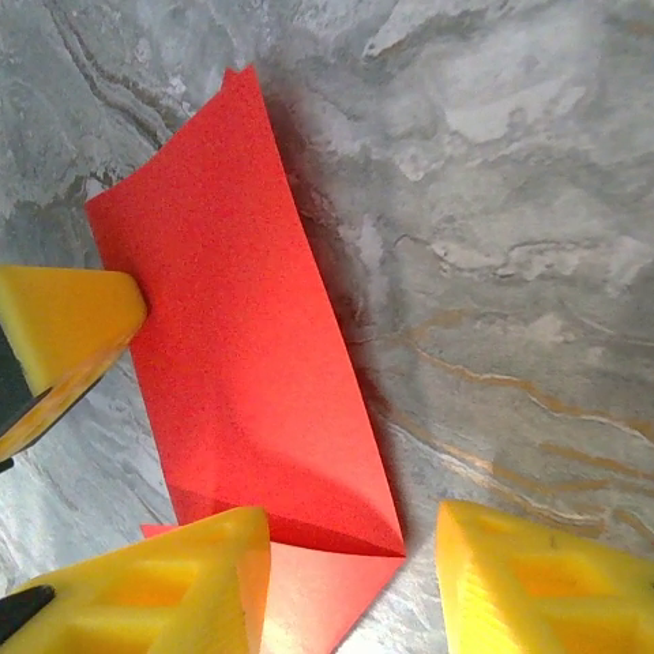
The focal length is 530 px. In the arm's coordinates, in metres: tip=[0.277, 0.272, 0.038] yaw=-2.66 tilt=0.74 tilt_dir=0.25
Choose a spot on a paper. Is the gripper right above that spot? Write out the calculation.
Paper: at (259, 421)
Spot straight below the gripper: (422, 477)
Error right in the image: about -0.045 m
Error up in the image: about 0.001 m
Image right, in the arm's axes = (cos(yaw), sin(yaw)) = (cos(-2.66), sin(-2.66)) = (-0.886, -0.463)
Image up, in the arm's axes = (-sin(yaw), cos(yaw)) = (0.463, -0.886)
Move = error right * image right + error up * image up = -0.045 * (-0.886, -0.463) + 0.001 * (0.463, -0.886) = (0.040, 0.020) m
New position = tip + move = (0.277, 0.272) + (0.040, 0.020) = (0.317, 0.292) m
Distance to move = sqrt(0.040^2 + 0.020^2) = 0.045 m
Lined up (within 0.02 m)? 0.045 >= 0.02, so no
